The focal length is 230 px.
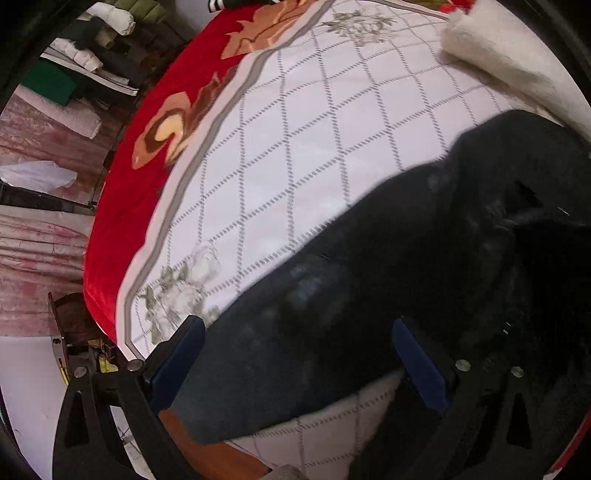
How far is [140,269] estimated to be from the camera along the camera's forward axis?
270 mm

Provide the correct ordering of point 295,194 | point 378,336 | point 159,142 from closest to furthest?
1. point 378,336
2. point 295,194
3. point 159,142

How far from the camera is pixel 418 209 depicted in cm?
17.2

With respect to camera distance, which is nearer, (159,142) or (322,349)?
(322,349)

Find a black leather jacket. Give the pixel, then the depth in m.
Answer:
[424,259], 0.163 m

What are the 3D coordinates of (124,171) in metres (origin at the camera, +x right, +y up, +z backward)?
(-0.324, 0.145, -0.313)

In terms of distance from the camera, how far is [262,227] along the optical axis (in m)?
0.231

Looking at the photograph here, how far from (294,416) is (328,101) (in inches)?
13.83

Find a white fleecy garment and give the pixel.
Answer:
(509, 55)

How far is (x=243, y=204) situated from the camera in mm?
241

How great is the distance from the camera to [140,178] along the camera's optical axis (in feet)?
0.977

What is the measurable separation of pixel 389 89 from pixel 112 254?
484 millimetres

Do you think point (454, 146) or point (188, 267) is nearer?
point (454, 146)

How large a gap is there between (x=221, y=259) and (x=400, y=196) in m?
0.191

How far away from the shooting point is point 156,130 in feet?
0.993

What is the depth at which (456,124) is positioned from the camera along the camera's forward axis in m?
0.180

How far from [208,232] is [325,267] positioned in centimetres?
14.3

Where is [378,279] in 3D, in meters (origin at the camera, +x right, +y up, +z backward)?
(0.065, -0.025, -0.176)

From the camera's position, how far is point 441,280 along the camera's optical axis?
155mm
